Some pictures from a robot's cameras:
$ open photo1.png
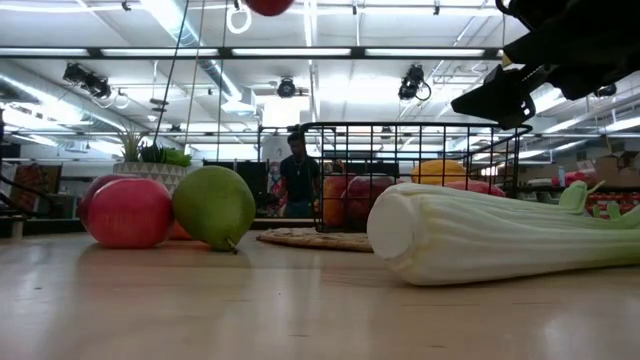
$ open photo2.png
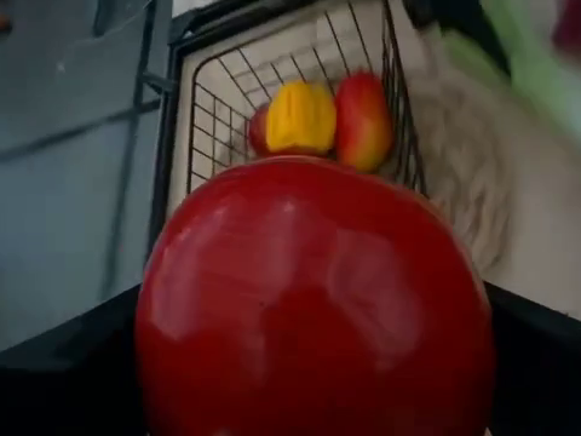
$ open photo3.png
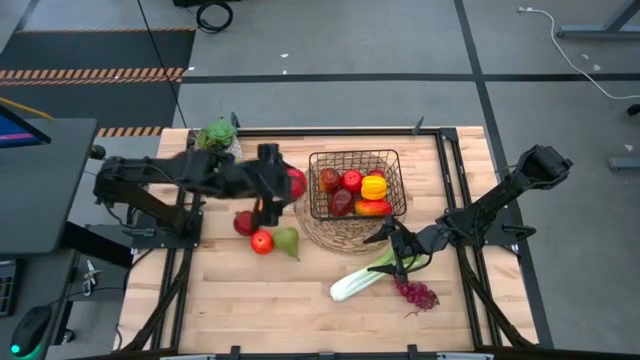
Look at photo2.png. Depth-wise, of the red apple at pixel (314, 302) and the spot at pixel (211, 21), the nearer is the red apple at pixel (314, 302).
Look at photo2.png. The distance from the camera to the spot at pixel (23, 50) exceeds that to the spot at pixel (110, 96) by 75 cm.
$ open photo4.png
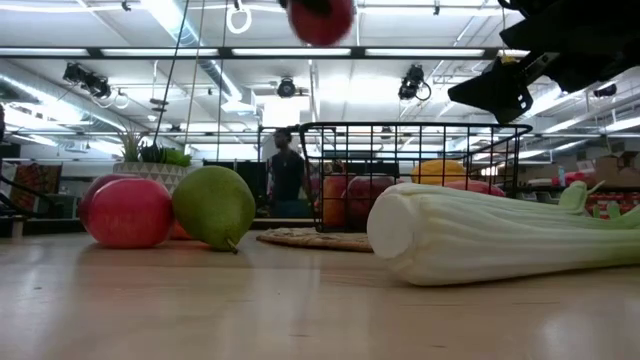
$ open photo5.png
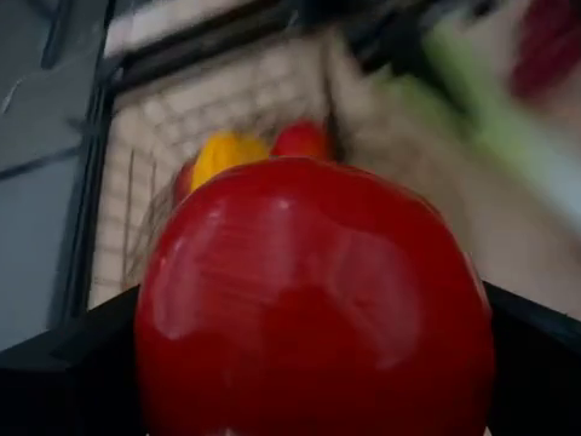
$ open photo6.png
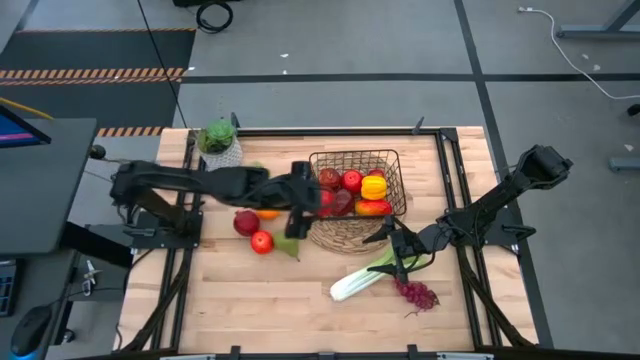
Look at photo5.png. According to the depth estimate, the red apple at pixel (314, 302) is 6 cm from the camera.
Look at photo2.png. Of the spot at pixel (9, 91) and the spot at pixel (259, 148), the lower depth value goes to the spot at pixel (259, 148).
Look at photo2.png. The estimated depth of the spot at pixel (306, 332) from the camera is 6 cm.
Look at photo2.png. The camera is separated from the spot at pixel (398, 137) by 45 cm.
